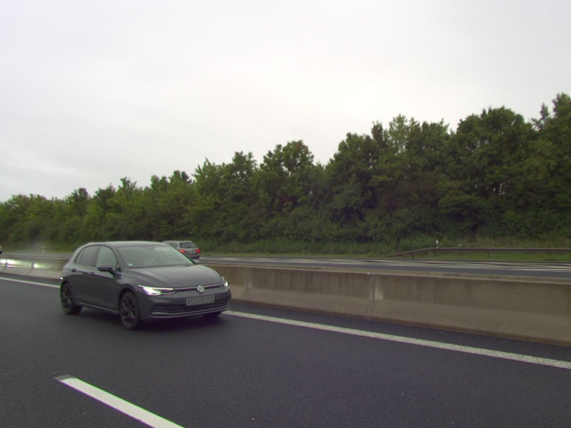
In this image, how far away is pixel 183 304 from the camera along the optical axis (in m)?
8.65

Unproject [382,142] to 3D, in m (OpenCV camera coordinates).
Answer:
(9.80, -7.01, 46.81)

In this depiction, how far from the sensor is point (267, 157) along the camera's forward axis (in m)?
55.3

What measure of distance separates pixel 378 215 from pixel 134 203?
145 feet

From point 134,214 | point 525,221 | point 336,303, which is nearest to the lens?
point 336,303

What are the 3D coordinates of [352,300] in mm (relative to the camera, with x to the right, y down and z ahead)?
(1244, 1561, 8488)

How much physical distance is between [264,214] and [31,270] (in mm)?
33044

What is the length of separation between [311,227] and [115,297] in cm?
3929

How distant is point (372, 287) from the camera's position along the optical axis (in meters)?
8.27

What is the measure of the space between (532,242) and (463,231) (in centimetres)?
545

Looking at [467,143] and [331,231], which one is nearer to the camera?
[467,143]

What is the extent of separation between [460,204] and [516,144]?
701 centimetres

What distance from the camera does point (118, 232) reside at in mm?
67826

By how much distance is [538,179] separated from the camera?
33.8 meters

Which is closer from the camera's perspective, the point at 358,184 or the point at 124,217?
the point at 358,184

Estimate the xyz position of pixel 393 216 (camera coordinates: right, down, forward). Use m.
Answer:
(10.17, 0.21, 43.30)

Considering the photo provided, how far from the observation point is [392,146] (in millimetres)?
43996

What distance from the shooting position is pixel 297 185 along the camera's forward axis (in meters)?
60.9

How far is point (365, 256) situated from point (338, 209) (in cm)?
756

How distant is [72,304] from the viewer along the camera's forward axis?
9.65m

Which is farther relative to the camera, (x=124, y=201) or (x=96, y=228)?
(x=96, y=228)

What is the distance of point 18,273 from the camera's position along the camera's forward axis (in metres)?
21.5

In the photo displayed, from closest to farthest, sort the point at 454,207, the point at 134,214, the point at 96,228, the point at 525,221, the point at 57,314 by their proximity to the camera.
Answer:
1. the point at 57,314
2. the point at 525,221
3. the point at 454,207
4. the point at 134,214
5. the point at 96,228
